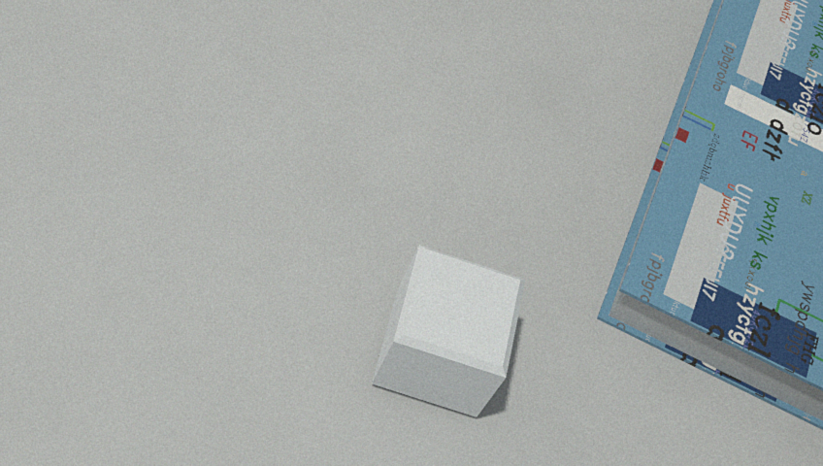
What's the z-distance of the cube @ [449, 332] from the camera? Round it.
22 cm

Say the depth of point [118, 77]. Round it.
26 cm

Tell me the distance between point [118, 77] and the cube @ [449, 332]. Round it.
10 cm

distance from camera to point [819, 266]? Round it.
26 cm

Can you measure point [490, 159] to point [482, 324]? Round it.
6 cm

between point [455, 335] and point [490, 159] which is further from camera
point [490, 159]

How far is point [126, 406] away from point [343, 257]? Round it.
6 cm

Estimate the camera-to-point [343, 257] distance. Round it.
25 cm

